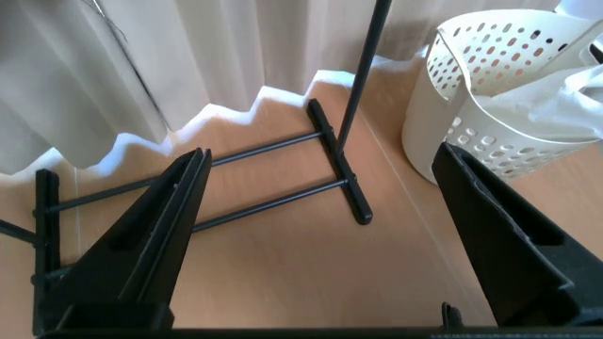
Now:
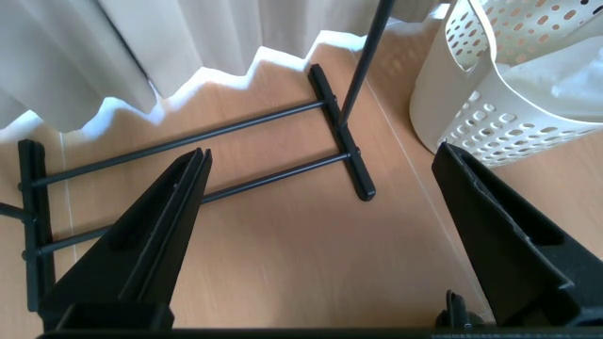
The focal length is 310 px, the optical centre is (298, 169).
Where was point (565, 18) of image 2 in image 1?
[535, 55]
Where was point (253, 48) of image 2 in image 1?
[257, 87]
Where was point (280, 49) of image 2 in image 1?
[281, 87]
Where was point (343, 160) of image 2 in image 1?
[340, 186]
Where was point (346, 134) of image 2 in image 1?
[342, 161]
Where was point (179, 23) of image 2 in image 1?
[190, 63]
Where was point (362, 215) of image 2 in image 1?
[360, 239]
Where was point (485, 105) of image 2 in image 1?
[467, 130]
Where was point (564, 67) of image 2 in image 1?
[537, 96]
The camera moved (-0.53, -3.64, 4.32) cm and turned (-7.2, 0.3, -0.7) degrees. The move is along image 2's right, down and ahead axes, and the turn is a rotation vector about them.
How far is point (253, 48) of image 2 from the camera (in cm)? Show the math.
Same point in image 1: (257, 87)
Lens distortion: small
Corrected for the turn = (257, 87) rotated by (7.2, -0.3, 0.7) degrees = (255, 43)
Shift in y = 43 - 48 = -5 px, too small to triangulate
Estimated depth ≈ 84.2 cm
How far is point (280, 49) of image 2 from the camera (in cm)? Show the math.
Same point in image 1: (281, 87)
Lens distortion: small
Corrected for the turn = (281, 87) rotated by (7.2, -0.3, 0.7) degrees = (280, 43)
Shift in y = 43 - 49 = -6 px, too small to triangulate
Estimated depth ≈ 88.5 cm
